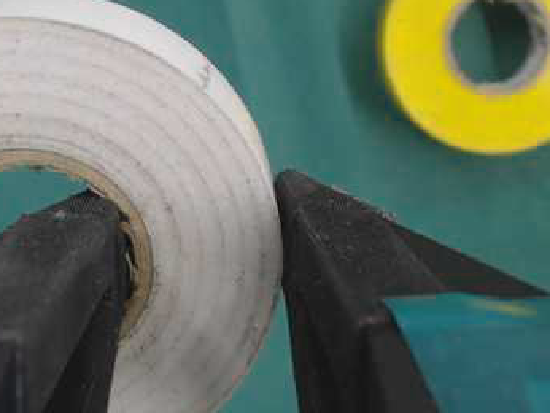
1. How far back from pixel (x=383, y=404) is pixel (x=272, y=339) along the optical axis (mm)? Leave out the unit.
281
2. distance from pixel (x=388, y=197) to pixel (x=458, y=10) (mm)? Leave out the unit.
70
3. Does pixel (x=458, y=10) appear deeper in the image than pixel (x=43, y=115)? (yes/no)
Yes
